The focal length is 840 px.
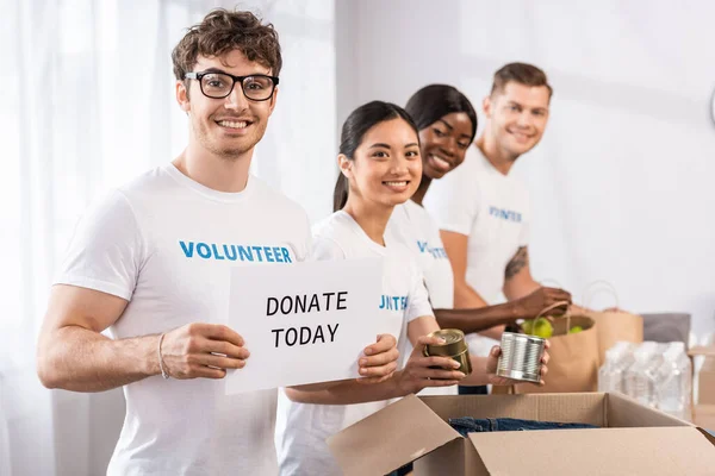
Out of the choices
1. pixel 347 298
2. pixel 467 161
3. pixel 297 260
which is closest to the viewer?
pixel 347 298

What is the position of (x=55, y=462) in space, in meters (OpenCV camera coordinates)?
(-0.89, 0.66, 2.48)

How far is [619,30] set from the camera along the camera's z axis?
4.56 m

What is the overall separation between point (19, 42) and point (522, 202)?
2.28m

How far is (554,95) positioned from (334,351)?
366 cm

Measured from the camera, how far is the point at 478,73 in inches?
190

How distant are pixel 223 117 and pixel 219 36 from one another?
0.48 ft

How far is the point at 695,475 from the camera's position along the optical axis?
3.58 feet

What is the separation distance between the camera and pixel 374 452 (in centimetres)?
125

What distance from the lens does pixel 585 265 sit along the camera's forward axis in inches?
183

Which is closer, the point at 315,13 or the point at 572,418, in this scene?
the point at 572,418

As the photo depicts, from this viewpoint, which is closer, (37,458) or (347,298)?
(347,298)

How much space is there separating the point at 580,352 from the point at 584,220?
2.10 meters

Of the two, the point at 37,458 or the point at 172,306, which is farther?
the point at 37,458

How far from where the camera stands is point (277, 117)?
3.67 metres

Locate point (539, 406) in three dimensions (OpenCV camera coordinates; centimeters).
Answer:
(33, 30, 152)

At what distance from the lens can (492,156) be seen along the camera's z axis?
3811 millimetres

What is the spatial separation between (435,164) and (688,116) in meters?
2.12

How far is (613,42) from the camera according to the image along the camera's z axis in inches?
180

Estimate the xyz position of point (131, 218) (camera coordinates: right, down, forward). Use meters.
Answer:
(-0.38, -0.03, 1.42)

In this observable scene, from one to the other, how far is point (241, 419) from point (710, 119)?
12.1 ft

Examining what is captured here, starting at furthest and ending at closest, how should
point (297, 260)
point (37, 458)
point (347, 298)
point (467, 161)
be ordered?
point (467, 161)
point (37, 458)
point (297, 260)
point (347, 298)

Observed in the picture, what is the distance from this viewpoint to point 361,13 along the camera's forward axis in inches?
196
